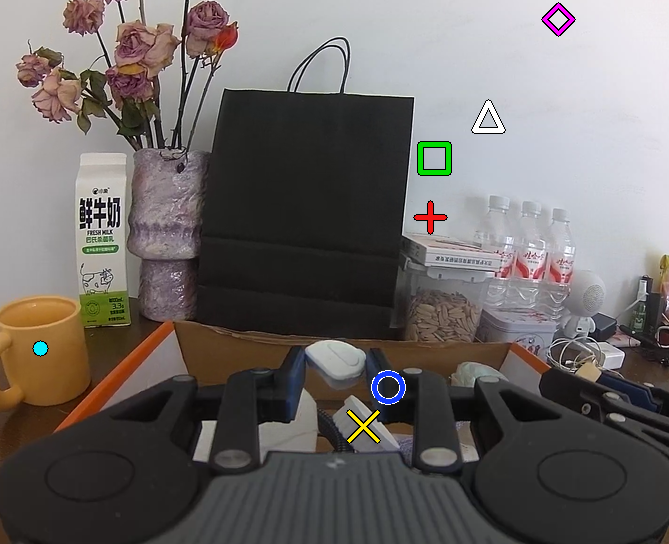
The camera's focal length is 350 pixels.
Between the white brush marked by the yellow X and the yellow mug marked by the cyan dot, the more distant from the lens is the yellow mug.
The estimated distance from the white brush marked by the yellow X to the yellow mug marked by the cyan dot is 26.2 cm.
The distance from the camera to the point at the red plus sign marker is 53.1 cm.
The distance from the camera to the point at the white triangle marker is 49.9 cm.
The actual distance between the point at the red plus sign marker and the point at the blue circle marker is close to 46.8 cm.
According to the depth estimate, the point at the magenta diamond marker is 45.2 cm from the camera.
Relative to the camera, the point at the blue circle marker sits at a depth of 9.9 cm.
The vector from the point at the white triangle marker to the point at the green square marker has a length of 12.9 cm.
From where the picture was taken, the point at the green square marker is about 51.5 cm away.
